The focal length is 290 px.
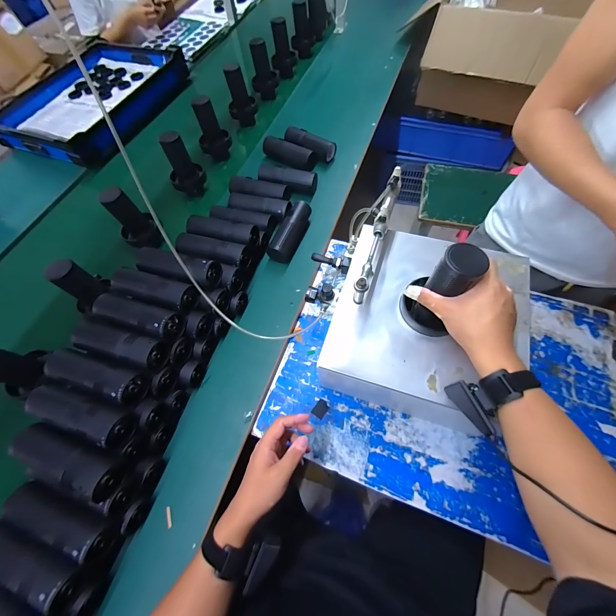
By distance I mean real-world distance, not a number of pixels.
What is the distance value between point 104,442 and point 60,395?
0.381 ft

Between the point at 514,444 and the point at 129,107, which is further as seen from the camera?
the point at 129,107

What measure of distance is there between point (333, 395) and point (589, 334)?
0.55 m

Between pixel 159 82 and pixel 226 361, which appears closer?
pixel 226 361

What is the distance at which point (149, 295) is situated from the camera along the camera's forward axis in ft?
1.73

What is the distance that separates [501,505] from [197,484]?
52.5 cm

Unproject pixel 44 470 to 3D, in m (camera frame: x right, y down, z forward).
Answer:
(-0.380, 0.234, 0.412)

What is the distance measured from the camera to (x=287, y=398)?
0.58 m

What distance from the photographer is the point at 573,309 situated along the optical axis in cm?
62.7

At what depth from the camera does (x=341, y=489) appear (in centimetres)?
113.5

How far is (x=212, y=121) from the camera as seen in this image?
839 millimetres

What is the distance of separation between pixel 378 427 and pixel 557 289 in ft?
1.75

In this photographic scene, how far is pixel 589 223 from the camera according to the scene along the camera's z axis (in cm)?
50.3

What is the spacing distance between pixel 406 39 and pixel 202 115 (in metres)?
0.95

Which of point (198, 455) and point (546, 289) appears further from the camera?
point (546, 289)

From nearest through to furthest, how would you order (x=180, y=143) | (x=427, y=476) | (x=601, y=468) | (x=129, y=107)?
(x=601, y=468) < (x=427, y=476) < (x=180, y=143) < (x=129, y=107)

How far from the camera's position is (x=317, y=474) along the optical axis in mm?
1154

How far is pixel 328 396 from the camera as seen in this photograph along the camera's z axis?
0.58m

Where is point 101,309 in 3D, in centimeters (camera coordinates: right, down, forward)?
(-37.7, 0.3, 52.3)

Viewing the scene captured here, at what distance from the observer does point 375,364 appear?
44.7cm

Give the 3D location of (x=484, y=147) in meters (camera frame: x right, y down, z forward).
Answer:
(0.861, -0.787, 1.395)

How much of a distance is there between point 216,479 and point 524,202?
0.80 m

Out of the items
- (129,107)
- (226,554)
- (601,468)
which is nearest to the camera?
(601,468)
